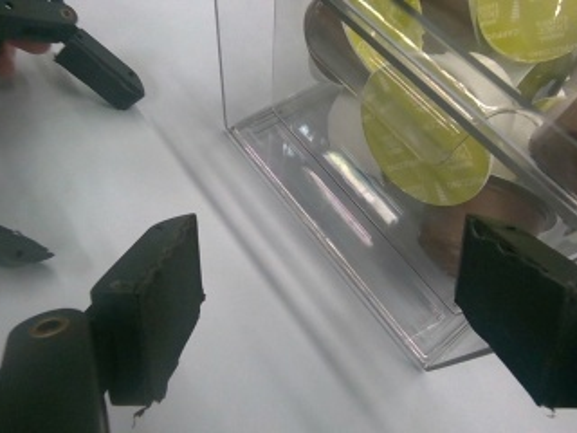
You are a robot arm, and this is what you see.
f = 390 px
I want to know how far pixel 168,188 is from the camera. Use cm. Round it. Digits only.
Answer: 20
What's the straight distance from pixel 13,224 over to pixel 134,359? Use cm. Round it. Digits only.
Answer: 15
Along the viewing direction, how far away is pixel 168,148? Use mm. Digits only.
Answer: 207
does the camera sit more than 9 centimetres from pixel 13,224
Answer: yes
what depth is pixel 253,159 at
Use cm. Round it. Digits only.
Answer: 21
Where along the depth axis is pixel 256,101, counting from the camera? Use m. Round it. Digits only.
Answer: 0.22
